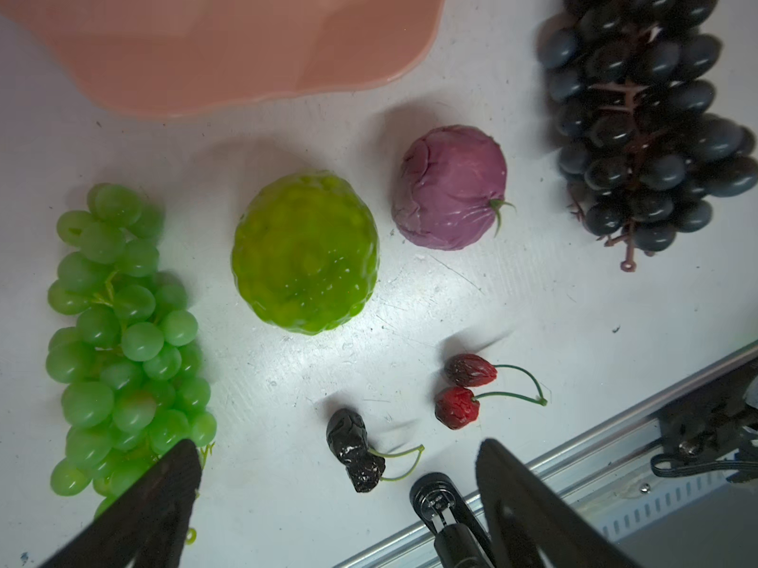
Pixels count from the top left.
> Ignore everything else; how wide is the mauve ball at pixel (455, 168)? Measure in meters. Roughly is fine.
About 0.05 meters
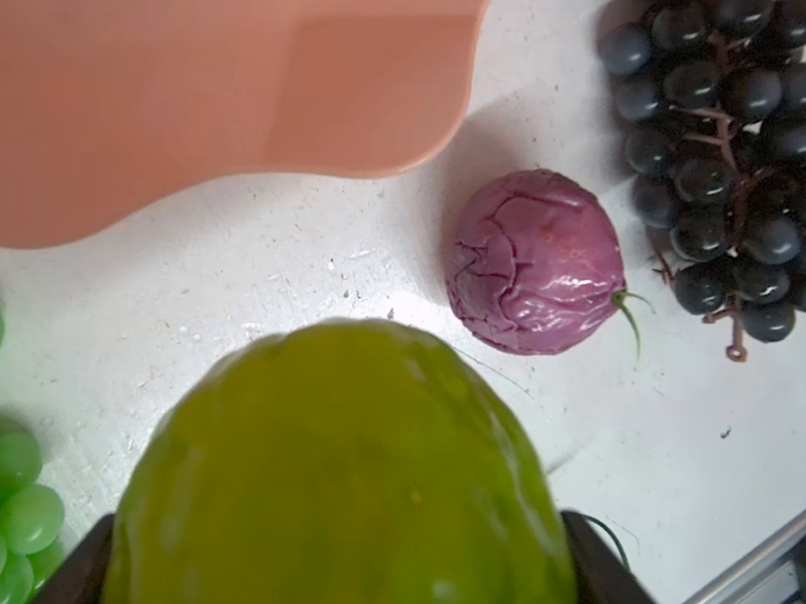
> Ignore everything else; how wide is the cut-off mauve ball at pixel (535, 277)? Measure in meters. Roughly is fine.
About 0.06 meters
